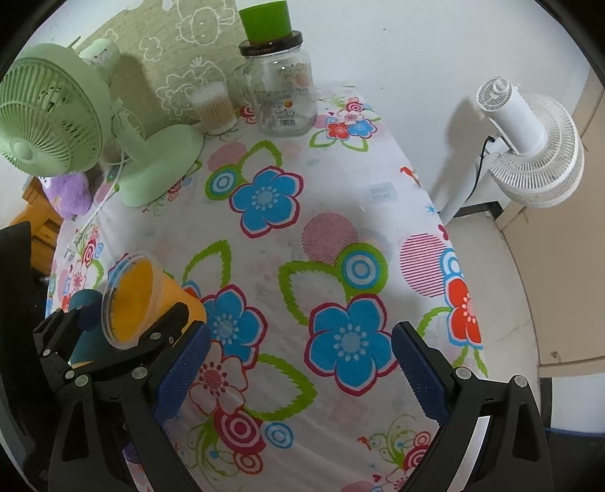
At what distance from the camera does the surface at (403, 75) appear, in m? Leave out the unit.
0.316
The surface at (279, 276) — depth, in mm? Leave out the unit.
214
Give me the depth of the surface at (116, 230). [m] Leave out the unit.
0.278
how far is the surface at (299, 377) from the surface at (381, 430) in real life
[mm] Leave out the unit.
89
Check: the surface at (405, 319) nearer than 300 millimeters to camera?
yes
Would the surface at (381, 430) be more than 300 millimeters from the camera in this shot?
no
